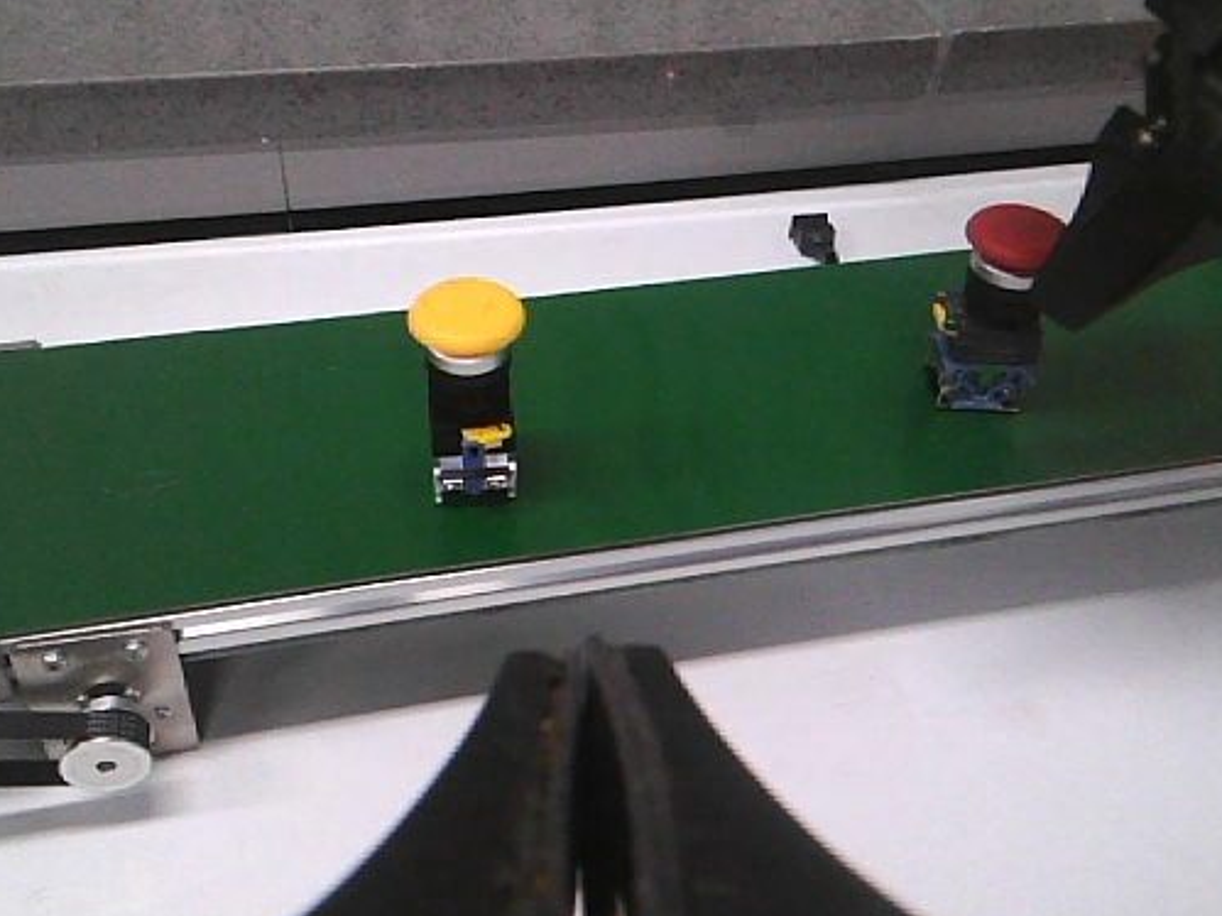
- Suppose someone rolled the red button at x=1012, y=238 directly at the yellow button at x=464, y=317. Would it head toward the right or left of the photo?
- Left.
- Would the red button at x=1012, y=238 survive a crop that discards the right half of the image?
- No.
